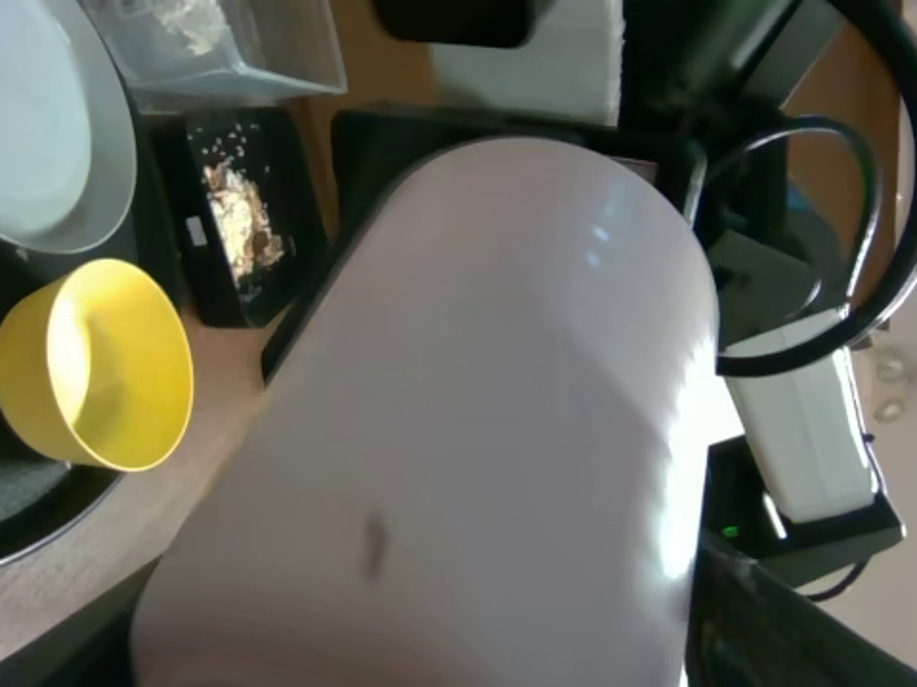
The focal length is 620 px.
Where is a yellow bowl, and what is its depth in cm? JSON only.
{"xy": [90, 359], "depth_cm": 37.9}
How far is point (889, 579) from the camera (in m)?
2.68
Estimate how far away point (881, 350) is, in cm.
237.8
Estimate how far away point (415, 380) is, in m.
0.07
